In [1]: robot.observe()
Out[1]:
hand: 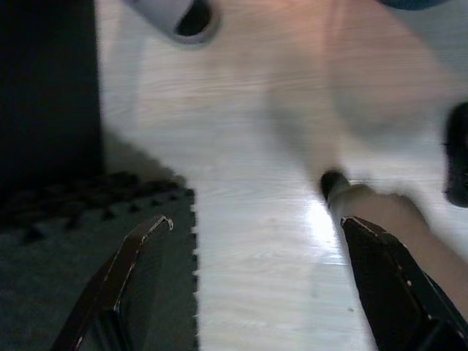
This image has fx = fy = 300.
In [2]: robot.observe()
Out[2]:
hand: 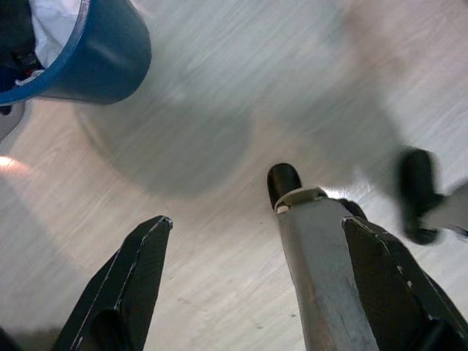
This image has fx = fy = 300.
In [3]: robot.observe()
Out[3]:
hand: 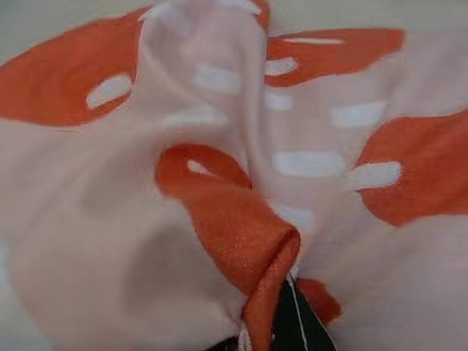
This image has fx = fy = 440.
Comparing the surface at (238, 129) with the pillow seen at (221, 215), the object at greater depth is the surface at (238, 129).
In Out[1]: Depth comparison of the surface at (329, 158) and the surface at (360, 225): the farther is the surface at (329, 158).
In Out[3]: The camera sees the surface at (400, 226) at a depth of 10.2 cm.
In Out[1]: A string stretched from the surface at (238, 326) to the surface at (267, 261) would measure 16.3 cm.
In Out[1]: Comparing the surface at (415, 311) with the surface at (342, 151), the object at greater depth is the surface at (342, 151).
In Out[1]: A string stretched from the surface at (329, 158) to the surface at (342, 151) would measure 2.7 cm.
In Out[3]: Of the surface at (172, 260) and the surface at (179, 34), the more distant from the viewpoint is the surface at (179, 34).
